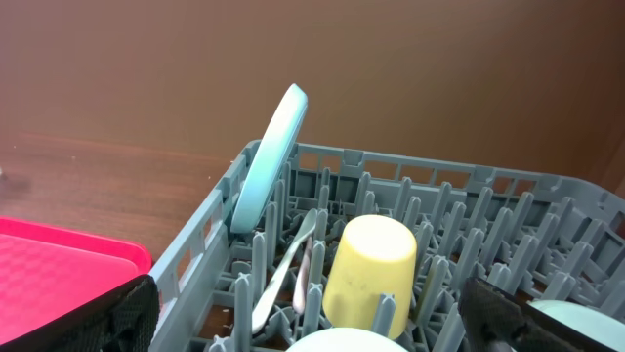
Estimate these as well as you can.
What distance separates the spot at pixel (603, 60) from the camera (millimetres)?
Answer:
496 mm.
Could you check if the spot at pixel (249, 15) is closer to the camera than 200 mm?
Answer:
No.
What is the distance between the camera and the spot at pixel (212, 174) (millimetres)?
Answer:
564 mm.
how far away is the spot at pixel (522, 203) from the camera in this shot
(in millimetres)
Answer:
427 mm.
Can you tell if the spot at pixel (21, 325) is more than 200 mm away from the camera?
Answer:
Yes.
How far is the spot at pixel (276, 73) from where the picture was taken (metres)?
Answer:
0.557 m.
